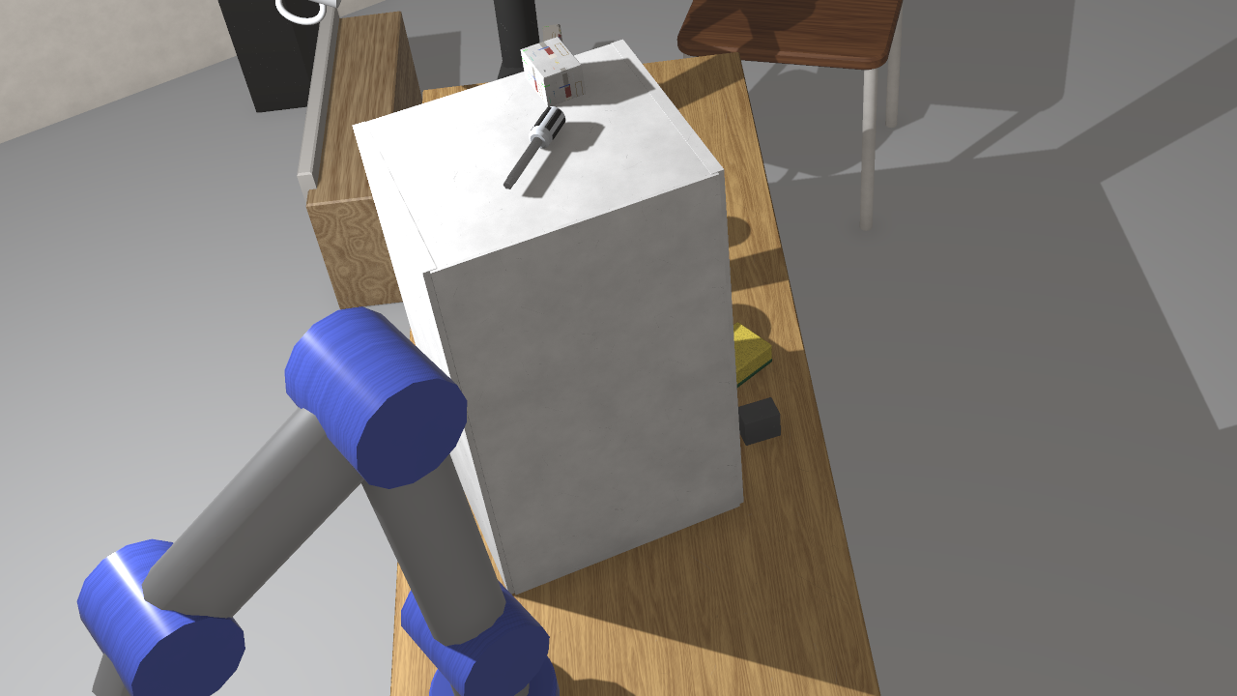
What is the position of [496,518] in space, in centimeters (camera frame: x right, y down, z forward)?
(-13.6, 19.0, 158.8)

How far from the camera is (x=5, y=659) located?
102.54 inches

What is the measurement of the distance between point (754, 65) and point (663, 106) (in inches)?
89.57

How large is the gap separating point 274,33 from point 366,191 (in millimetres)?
832

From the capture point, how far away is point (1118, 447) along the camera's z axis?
8.826 feet

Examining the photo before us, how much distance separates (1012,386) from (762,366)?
109.0 cm

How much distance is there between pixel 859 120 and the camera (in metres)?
3.46

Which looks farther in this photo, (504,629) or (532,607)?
(532,607)

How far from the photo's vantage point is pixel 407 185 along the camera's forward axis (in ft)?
4.65

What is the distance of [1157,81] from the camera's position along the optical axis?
11.329 ft

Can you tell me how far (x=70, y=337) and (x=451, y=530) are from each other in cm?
219.1

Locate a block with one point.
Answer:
[759,421]

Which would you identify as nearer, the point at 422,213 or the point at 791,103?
the point at 422,213

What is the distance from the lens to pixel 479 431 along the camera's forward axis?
1.49 meters

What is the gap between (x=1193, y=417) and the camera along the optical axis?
272.3 centimetres

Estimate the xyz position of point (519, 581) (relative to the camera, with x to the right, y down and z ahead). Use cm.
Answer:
(-11.7, 27.6, 167.9)

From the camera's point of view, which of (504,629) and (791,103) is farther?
(791,103)

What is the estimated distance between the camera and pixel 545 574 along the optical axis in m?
1.69
